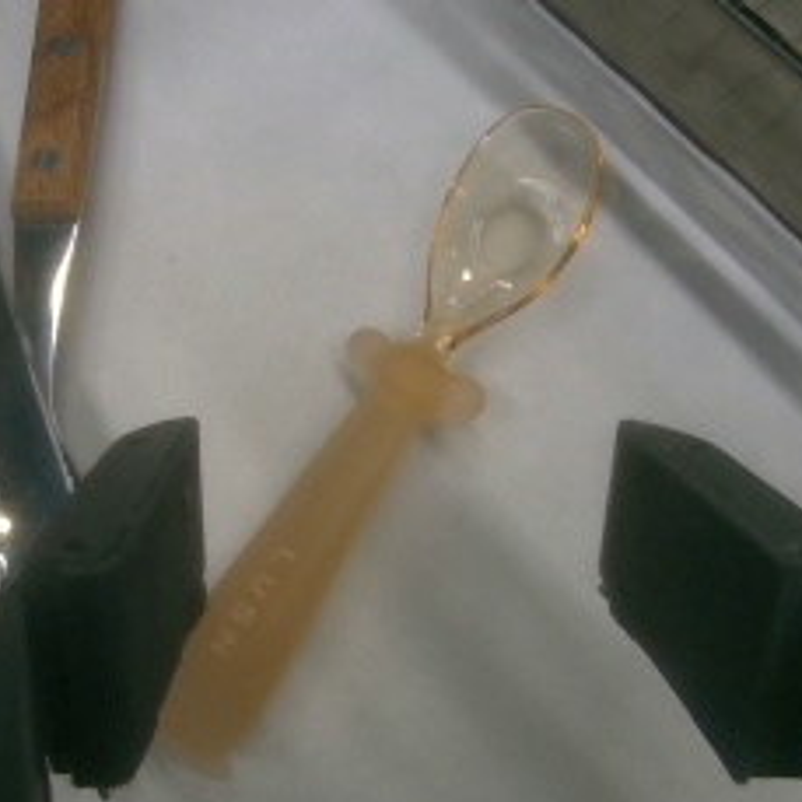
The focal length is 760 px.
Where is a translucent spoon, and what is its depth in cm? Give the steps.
Location: (523, 190)
Edge pixels: (175, 750), (577, 121)
Span in the image = √((577 - 175)² + (750 - 121)²) = 746 px
Real span ≈ 14.0 cm
Depth = focal length · real span / span in the image = 760 · 14.0 / 746 = 14.3 cm
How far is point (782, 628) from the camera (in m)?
0.067
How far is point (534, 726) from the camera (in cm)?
13.1
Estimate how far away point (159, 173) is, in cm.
15.9
